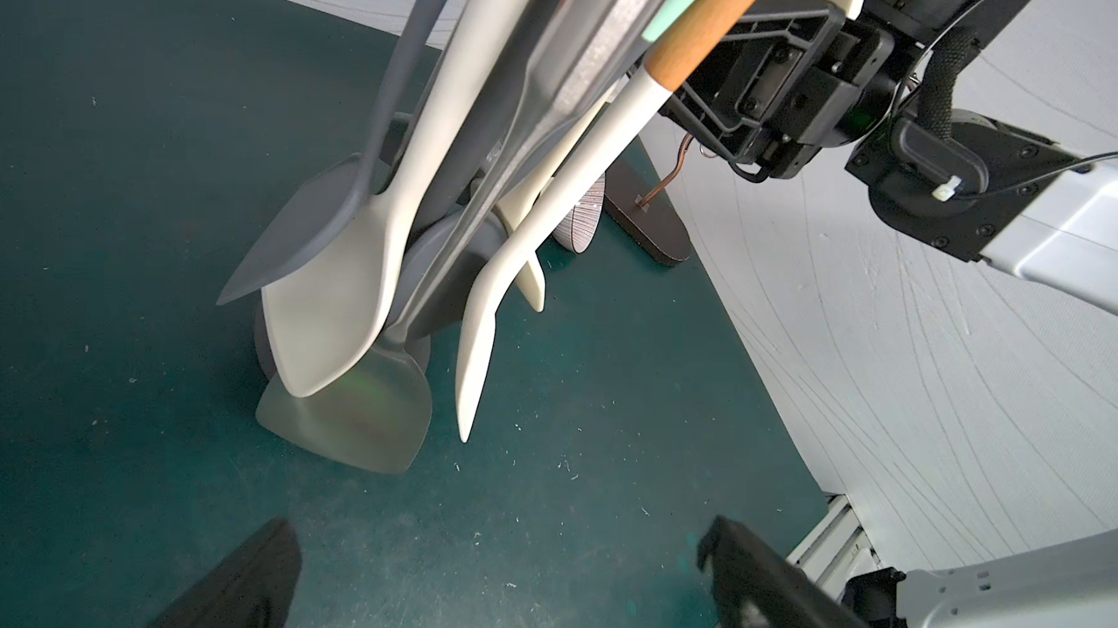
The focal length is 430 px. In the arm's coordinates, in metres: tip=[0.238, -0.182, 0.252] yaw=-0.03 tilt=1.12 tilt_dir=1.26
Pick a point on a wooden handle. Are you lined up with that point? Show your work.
Wooden handle: pixel (693, 35)
Going straight down, the gripper lands at: (311, 578)
Error right in the image ≈ 0.018 m
Error up in the image ≈ 0.106 m
Image right, in the arm's axes = (cos(yaw), sin(yaw)) = (cos(-0.03), sin(-0.03)) = (1.000, -0.030)
Image up, in the arm's axes = (-sin(yaw), cos(yaw)) = (0.030, 1.000)
Move = error right × image right + error up × image up = 0.018 × (1.000, -0.030) + 0.106 × (0.030, 1.000) = (0.021, 0.105) m
New position = tip + move = (0.238, -0.182) + (0.021, 0.105) = (0.259, -0.077) m
Length of the move = √(0.021² + 0.105²) = 0.107 m
Lined up (within 0.02 m)? 0.107 ≥ 0.02, so no
